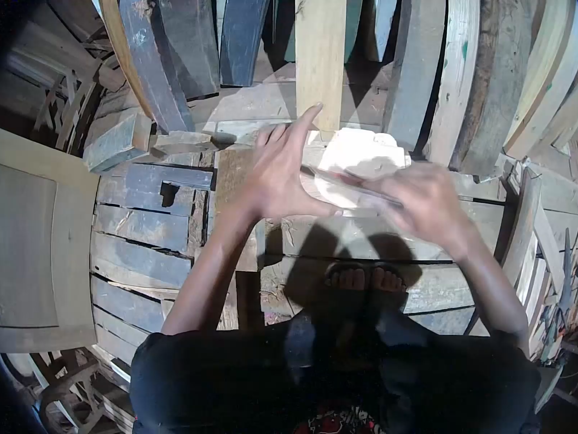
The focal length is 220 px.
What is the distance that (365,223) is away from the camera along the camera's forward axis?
0.539 metres

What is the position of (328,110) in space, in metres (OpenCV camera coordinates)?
(0.094, -0.267, 0.508)

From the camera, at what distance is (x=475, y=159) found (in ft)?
1.365

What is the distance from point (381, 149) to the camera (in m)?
0.324

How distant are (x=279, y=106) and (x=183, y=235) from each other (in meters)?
0.461

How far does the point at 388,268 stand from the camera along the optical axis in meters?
0.513

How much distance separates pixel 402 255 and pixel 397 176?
0.389 m

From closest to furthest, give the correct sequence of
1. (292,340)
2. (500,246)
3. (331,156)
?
(292,340) < (331,156) < (500,246)

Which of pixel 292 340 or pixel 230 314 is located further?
pixel 230 314

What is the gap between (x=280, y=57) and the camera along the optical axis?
22.10 inches

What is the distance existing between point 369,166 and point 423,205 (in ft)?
0.479

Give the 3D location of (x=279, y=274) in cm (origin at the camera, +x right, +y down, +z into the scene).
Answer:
(-2.6, 14.5, 54.8)

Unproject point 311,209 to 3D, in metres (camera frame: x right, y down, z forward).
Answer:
(0.031, -0.010, 0.306)

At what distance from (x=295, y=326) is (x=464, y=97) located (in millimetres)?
577

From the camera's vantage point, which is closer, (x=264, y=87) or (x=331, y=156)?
(x=331, y=156)

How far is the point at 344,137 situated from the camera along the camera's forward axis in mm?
332

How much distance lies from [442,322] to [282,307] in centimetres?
47.6

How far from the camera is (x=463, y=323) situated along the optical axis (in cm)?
47.3

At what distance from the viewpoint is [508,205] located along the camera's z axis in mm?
469

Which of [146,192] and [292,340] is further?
[146,192]

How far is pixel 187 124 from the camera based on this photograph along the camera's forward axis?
556 millimetres

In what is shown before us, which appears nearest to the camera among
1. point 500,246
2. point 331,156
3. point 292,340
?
point 292,340

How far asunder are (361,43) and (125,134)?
0.763m
